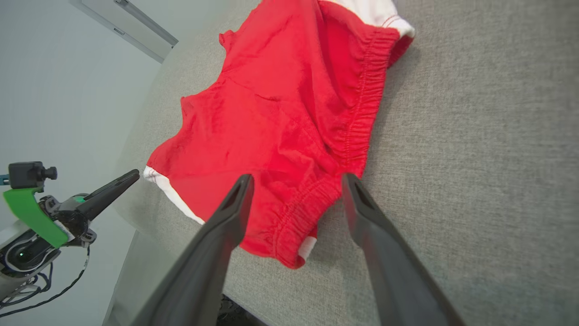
[request] What's the range from the camera to pixel column 425, row 170? Give it in inches.
[reply] 5.3 in
[request] Tell me the distance from the viewpoint to pixel column 327, row 97. Give it in inches.
[reply] 5.9 in
[request] Give the depth of pixel column 156, row 35 relative to the camera. Give it in inches.
[reply] 35.1 in
